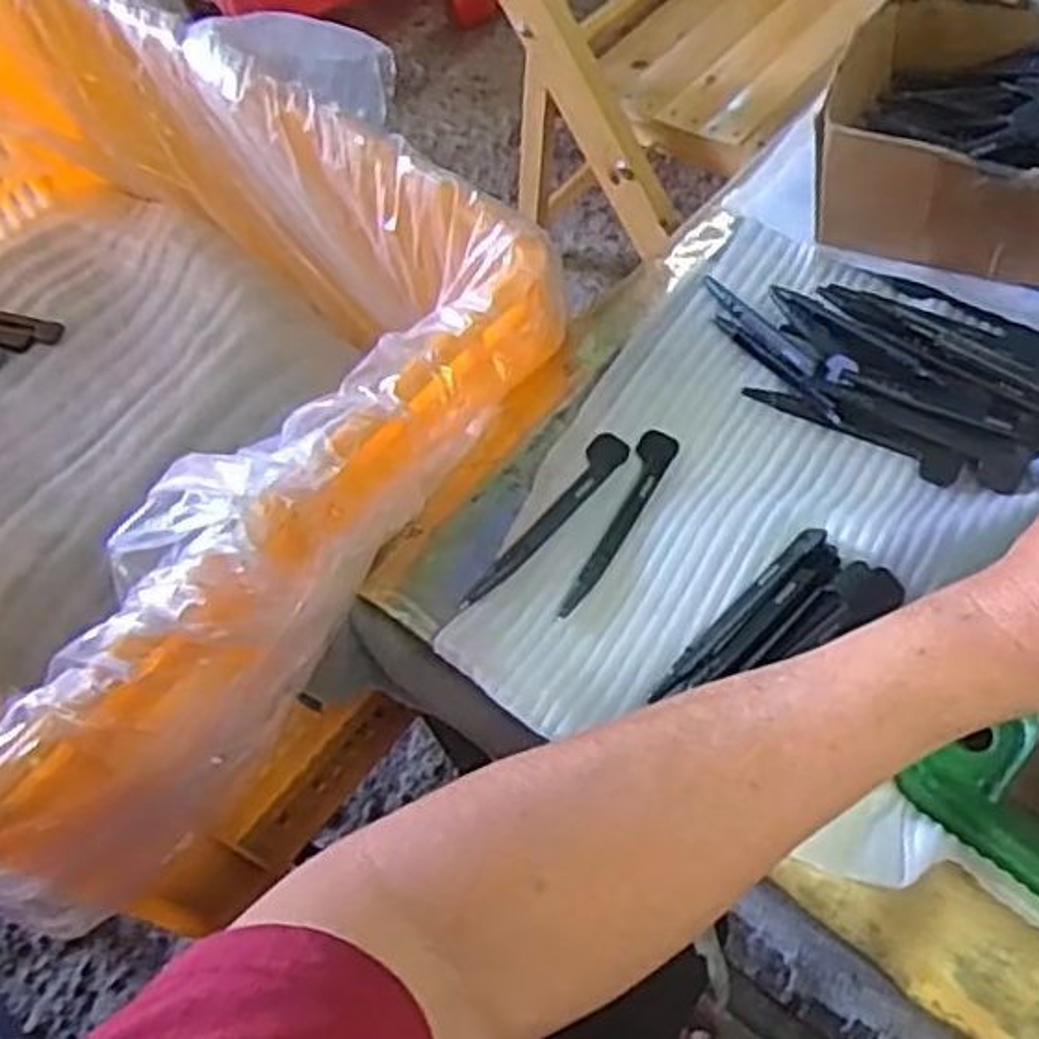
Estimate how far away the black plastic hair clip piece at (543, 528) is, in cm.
44.9
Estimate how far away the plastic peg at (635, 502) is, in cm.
44.4
